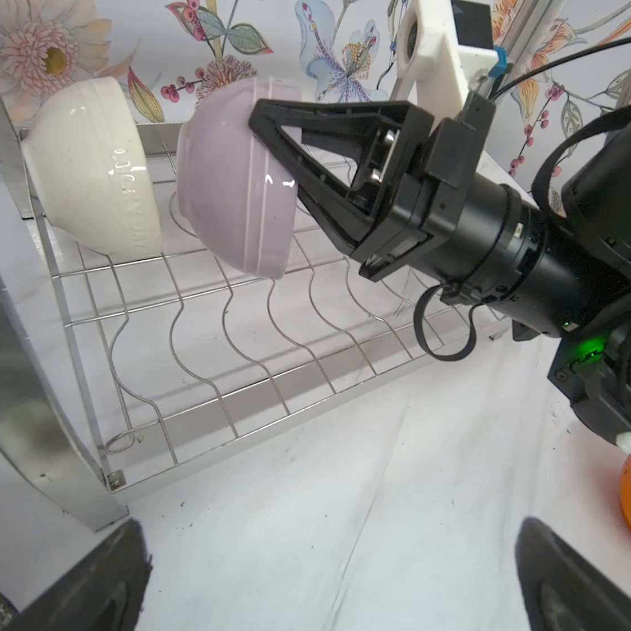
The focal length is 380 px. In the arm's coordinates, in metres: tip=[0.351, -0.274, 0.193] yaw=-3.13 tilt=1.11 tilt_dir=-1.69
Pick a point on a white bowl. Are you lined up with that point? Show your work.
White bowl: pixel (82, 146)
Going straight down, the gripper lands at: (252, 592)
Offset right in the image ≈ -0.137 m
Offset up in the image ≈ 0.201 m
Image right, in the arm's axes = (cos(yaw), sin(yaw)) = (cos(-3.13), sin(-3.13)) = (-1.000, -0.012)
Image up, in the arm's axes = (-sin(yaw), cos(yaw)) = (0.012, -1.000)
Move = offset right · image right + offset up · image up = -0.137 · (-1.000, -0.012) + 0.201 · (0.012, -1.000) = (0.139, -0.199) m
Target = tip + move = (0.351, -0.274) + (0.139, -0.199) = (0.490, -0.473) m
Length of the move = √(0.139² + (-0.199)²) = 0.243 m
Lined up (within 0.02 m)? 0.243 ≥ 0.02, so no
